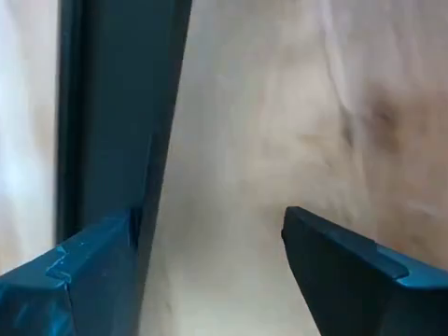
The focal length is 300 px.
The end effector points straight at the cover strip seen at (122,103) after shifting 3.9 centimetres left and 3.4 centimetres up.
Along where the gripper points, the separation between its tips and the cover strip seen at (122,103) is 4.9 centimetres.
